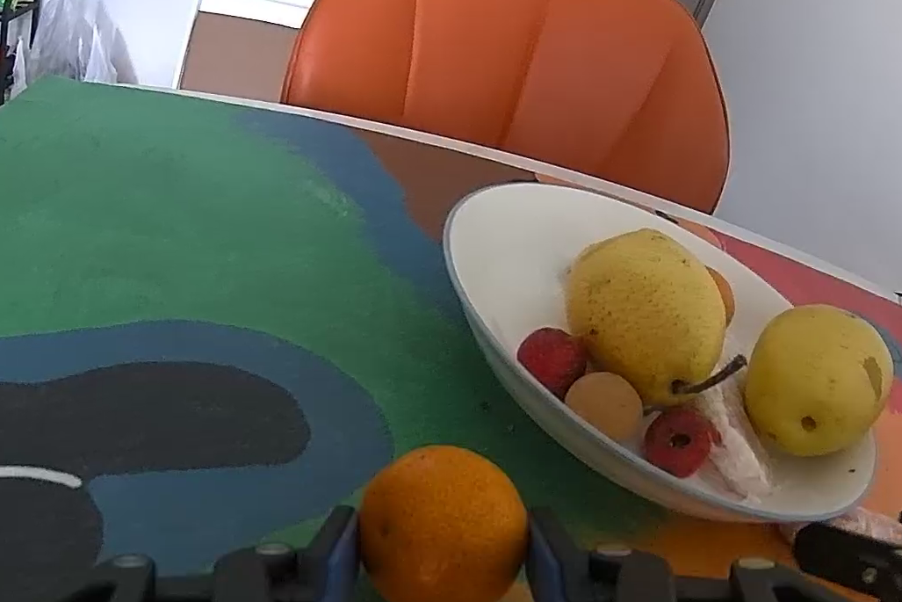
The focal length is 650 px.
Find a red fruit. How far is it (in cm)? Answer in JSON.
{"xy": [548, 353], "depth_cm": 22.6}
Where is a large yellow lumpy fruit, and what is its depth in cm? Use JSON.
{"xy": [645, 309], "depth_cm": 21.6}
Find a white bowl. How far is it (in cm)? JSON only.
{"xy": [514, 242], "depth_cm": 28.0}
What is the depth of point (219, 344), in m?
0.214
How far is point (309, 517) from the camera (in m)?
0.174
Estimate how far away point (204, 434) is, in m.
0.183
